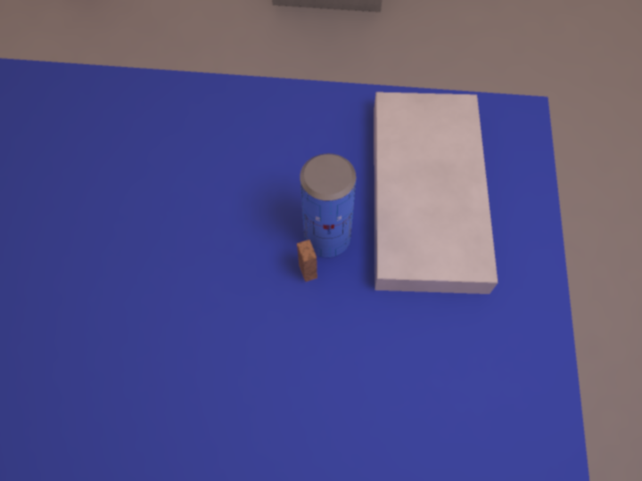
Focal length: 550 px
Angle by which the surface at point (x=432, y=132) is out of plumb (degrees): 90
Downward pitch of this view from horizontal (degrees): 63
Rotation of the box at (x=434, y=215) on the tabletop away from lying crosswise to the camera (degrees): 88
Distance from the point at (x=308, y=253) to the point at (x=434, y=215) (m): 0.15
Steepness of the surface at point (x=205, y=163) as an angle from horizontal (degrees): 0
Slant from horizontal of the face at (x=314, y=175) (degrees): 0
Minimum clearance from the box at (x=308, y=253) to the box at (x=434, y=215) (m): 0.06
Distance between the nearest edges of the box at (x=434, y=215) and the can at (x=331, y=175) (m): 0.03
